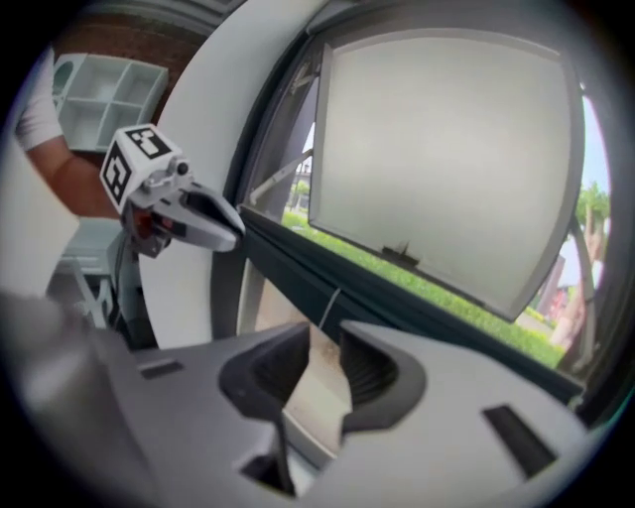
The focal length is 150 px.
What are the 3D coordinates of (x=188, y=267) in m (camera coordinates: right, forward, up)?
(-0.453, 0.412, -0.061)

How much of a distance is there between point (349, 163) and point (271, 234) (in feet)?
1.270

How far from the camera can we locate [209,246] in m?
0.138

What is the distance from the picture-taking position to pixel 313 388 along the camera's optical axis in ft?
1.887

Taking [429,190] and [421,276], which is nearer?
[429,190]

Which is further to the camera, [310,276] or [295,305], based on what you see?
[295,305]

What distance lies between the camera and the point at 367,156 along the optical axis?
1.402 ft

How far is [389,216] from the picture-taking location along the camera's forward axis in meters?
0.442

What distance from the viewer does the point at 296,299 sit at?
0.253 m

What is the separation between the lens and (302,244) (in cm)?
23.7

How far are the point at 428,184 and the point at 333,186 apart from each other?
0.334 meters

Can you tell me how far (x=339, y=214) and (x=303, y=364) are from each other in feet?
1.768

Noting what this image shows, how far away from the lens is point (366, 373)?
2.71 inches

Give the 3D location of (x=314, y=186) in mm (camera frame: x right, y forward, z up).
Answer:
(-26, 581, 259)

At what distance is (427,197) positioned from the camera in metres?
0.350

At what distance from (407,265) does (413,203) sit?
18.0 cm

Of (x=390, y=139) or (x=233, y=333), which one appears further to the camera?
(x=233, y=333)
